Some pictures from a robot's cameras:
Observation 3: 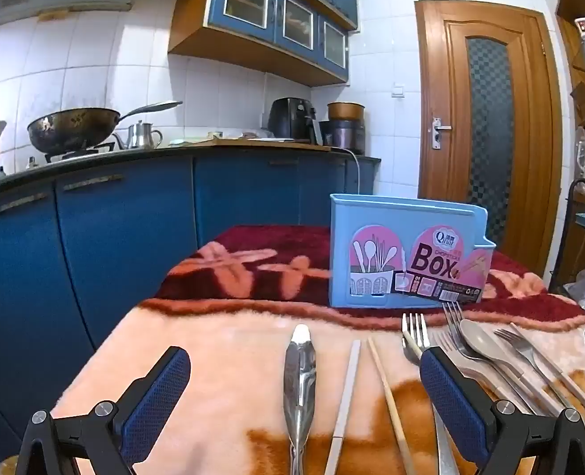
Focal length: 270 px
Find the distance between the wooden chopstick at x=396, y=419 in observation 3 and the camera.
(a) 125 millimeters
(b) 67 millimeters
a
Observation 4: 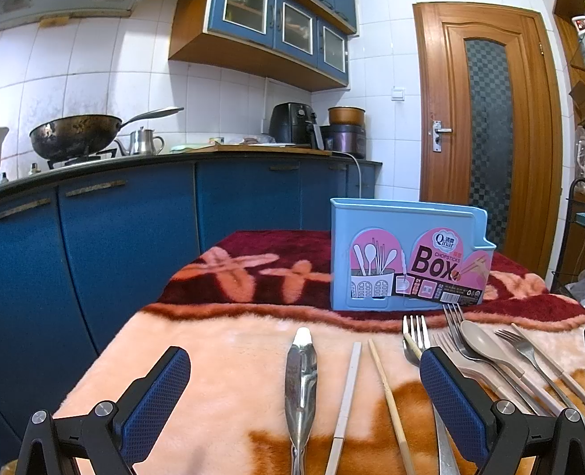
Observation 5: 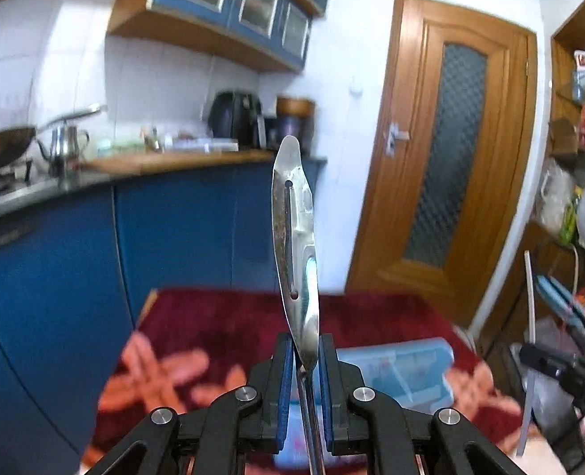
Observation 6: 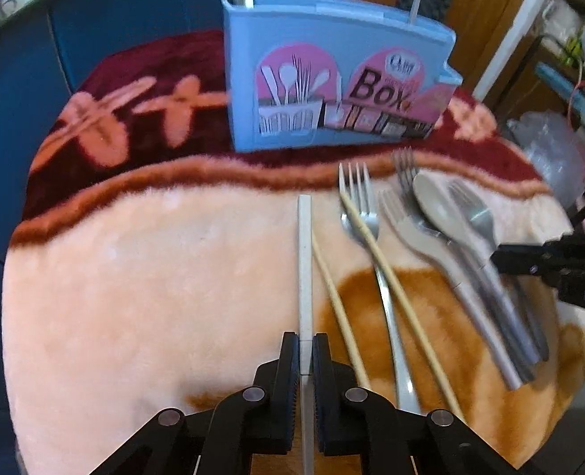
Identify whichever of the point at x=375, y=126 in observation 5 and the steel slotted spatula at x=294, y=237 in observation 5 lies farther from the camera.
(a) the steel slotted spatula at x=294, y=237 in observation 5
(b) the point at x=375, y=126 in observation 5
b
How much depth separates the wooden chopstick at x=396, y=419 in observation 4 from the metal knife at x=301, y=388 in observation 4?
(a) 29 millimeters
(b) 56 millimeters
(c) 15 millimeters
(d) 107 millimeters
a
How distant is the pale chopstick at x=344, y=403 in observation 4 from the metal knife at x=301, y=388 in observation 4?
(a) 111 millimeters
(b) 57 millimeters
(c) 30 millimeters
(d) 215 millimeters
c
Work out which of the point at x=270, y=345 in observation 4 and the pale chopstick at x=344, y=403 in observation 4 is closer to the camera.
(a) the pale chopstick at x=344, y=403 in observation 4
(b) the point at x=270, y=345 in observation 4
a
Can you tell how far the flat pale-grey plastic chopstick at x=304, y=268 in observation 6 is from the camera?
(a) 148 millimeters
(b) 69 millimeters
a
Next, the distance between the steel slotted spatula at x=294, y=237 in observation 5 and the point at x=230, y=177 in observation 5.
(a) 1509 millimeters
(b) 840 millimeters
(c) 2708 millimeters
b
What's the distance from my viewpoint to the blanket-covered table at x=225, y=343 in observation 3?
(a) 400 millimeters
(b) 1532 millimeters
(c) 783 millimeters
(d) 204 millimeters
d
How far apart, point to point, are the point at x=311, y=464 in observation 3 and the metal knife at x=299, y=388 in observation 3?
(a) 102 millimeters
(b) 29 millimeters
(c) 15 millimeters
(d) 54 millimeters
d
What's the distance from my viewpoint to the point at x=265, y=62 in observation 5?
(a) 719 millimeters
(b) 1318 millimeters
b
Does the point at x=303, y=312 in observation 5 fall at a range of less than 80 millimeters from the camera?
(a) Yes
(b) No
b
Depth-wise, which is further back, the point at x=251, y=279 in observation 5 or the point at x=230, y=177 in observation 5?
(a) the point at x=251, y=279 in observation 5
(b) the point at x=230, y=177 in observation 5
a
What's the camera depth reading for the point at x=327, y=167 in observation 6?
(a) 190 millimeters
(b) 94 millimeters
a
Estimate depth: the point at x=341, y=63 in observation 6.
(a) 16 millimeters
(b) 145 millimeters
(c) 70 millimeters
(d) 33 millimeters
b
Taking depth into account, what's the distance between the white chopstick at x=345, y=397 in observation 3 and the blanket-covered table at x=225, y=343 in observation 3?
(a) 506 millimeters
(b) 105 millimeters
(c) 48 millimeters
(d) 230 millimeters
b
